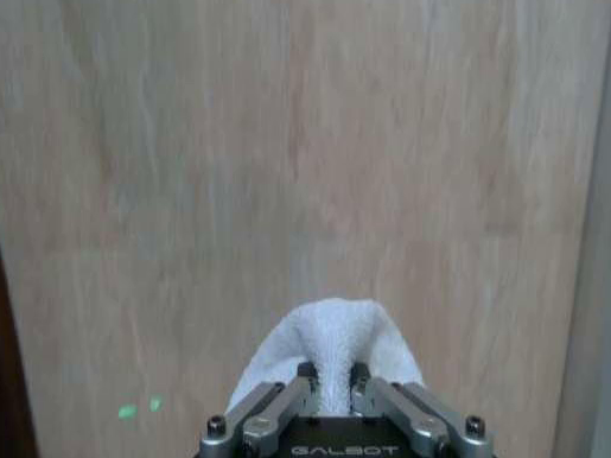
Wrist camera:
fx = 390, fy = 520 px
Question: Order the spot at pixel column 285, row 24 and the towel @ column 326, row 323 by distance to the camera: which is closest?
Answer: The towel @ column 326, row 323.

Question: Depth reading at the spot at pixel column 208, row 132? Use inches.
Answer: 12.2 inches.

Question: What is the Euclidean distance between the towel @ column 326, row 323 and the spot at pixel column 208, row 132? Use inches.
Answer: 6.6 inches.

Question: depth from camera for the spot at pixel column 532, row 207
Use inches.
Answer: 12.8 inches.

Question: I need to know which is nearer the camera, the spot at pixel column 337, row 16 or the spot at pixel column 527, row 329.
Answer: The spot at pixel column 337, row 16.

Question: How far does the spot at pixel column 509, row 177 lie from the point of view of this shot? Use inches.
Answer: 12.6 inches.

